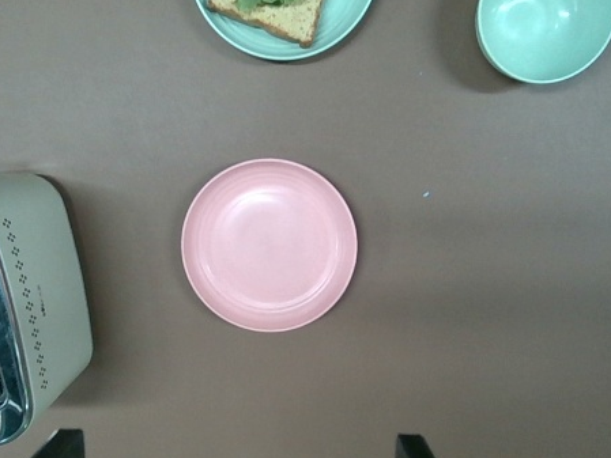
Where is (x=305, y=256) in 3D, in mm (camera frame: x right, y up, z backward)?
(-1, -32, -618)

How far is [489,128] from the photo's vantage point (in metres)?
0.605

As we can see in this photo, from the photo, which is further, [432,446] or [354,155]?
[432,446]

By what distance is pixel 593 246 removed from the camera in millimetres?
625

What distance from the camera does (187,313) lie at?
0.628m

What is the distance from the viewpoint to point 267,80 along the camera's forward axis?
59.4cm

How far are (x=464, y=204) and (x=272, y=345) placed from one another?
0.280m

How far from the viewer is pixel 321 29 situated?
0.578 m

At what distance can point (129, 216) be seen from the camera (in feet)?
2.003

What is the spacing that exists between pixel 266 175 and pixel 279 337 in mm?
195

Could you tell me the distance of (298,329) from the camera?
633mm

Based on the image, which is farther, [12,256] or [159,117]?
[159,117]

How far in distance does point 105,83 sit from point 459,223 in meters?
0.432

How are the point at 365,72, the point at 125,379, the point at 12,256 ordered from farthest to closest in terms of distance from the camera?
the point at 125,379
the point at 365,72
the point at 12,256

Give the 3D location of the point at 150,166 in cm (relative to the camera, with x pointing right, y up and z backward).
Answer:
(-17.9, 7.2, -60.3)

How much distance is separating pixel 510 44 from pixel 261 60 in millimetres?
265

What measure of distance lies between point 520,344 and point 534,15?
0.368 meters

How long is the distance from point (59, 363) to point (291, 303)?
26.3cm

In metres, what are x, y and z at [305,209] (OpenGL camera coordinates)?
(-0.001, 0.021, -0.610)

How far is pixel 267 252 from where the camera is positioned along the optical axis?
0.616m

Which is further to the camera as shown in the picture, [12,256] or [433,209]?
[433,209]

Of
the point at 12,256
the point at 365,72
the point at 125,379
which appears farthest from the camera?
the point at 125,379

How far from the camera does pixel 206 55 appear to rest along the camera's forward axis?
58.8cm
